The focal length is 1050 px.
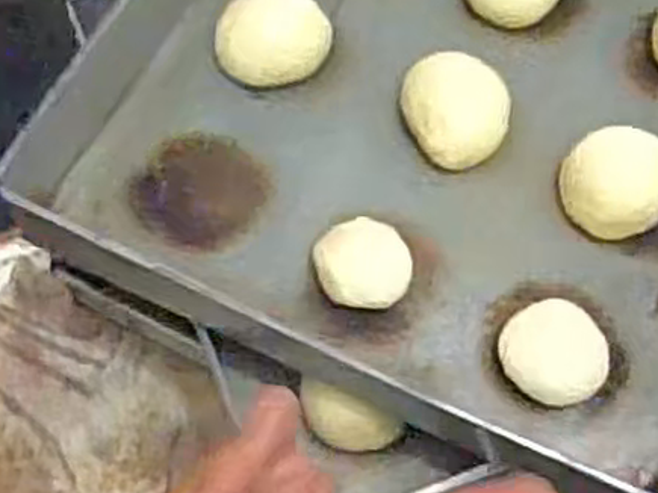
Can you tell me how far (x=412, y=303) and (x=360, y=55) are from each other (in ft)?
0.659

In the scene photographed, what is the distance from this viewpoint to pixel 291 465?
0.788 feet

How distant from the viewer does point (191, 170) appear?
0.668 m

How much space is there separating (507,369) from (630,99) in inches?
8.81

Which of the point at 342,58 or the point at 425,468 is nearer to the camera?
the point at 425,468

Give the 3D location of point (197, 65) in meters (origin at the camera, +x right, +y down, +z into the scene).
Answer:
(-0.087, -0.118, 0.697)

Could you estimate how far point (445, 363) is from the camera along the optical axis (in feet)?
1.960

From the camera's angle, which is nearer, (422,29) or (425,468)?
(425,468)

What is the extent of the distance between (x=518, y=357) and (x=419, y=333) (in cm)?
5.7

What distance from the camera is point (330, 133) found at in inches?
27.67

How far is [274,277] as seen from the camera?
2.025 ft

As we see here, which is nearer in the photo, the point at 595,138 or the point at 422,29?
the point at 595,138

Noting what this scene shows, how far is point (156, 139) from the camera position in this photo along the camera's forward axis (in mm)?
668

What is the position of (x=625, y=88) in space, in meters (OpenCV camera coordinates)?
(0.196, -0.104, 0.712)

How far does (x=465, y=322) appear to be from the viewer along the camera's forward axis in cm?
61.7

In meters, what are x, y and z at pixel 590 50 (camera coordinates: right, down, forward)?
(0.177, -0.132, 0.731)

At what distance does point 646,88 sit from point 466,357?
238 millimetres

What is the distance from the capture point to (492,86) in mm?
663

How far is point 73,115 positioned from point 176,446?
25.9 cm

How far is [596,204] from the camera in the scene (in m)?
0.632

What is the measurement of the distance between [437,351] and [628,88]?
0.240 m
